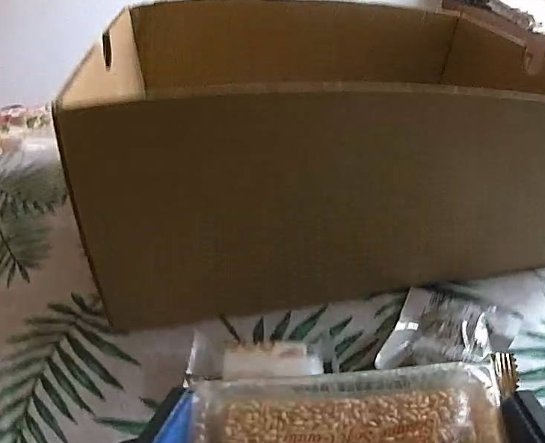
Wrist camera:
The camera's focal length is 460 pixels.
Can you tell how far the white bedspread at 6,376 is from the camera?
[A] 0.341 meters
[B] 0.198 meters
[B]
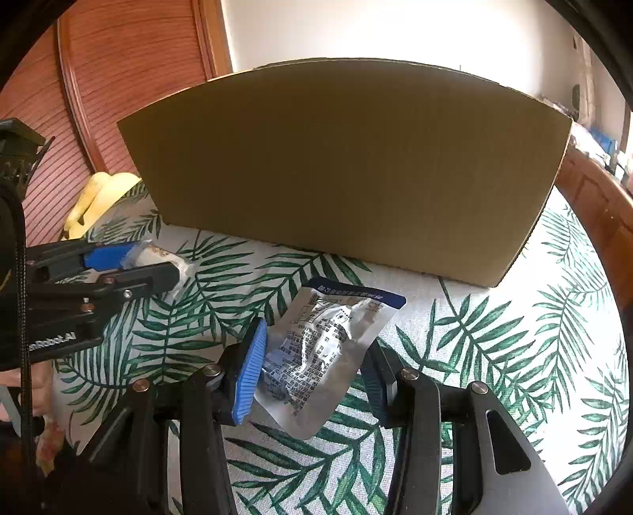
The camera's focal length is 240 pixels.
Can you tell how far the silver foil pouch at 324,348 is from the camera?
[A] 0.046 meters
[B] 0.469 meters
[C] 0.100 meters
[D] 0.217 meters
[C]
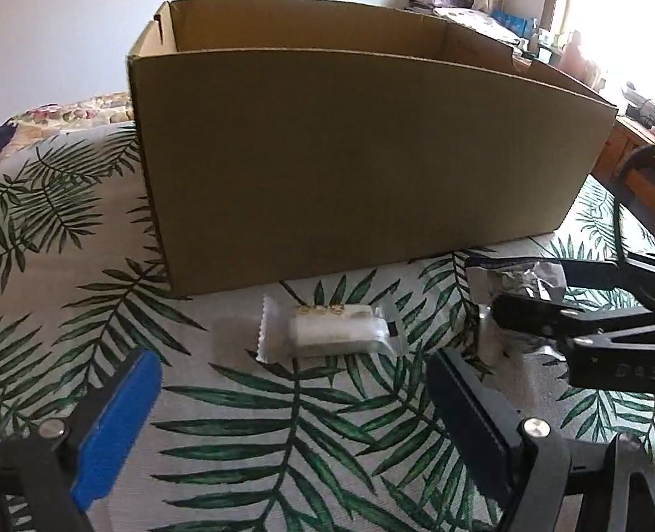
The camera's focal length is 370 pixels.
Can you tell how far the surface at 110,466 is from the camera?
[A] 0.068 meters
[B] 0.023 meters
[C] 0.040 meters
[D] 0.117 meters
[A]
